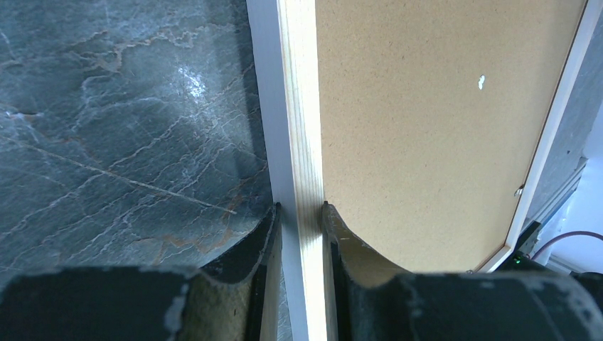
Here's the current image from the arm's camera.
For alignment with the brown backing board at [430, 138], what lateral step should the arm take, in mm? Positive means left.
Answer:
-85
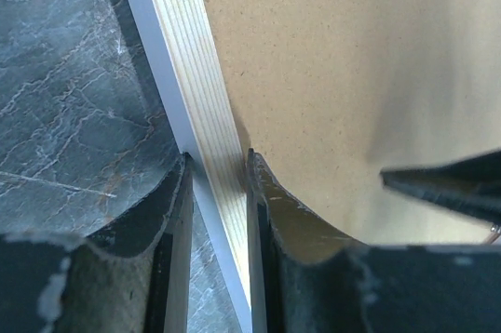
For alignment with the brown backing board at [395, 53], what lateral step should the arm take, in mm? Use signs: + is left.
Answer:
-83
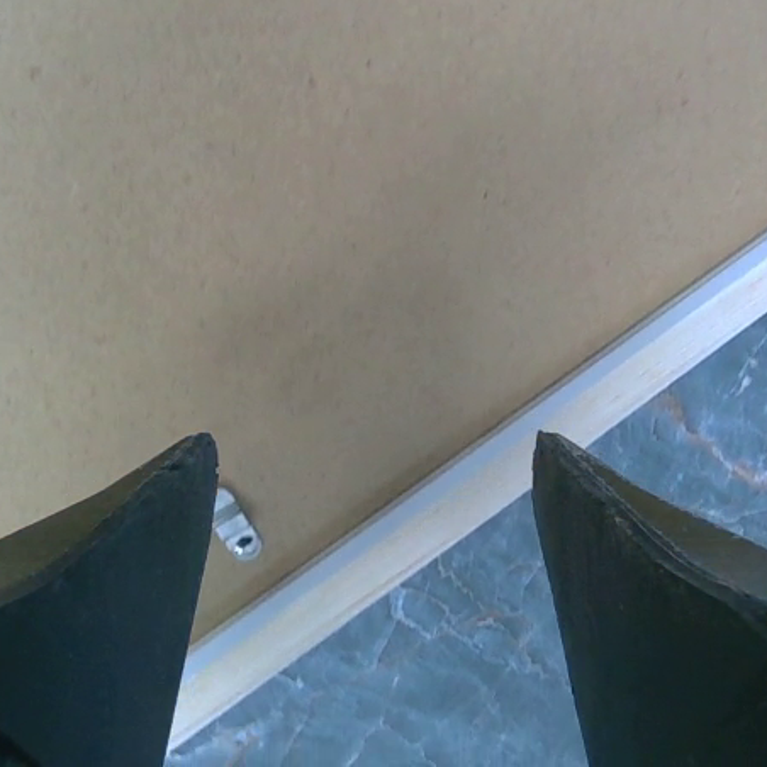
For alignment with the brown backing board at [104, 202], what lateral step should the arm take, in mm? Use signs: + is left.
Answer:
56
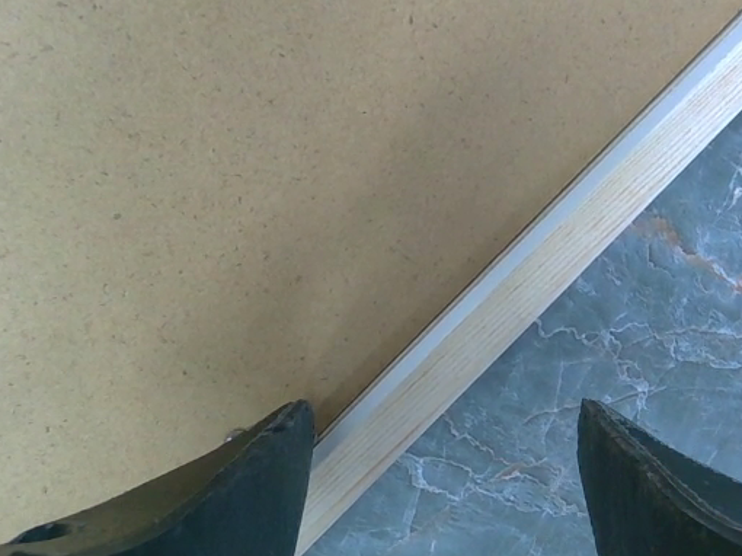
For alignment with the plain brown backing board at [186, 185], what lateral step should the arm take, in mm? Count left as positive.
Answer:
53
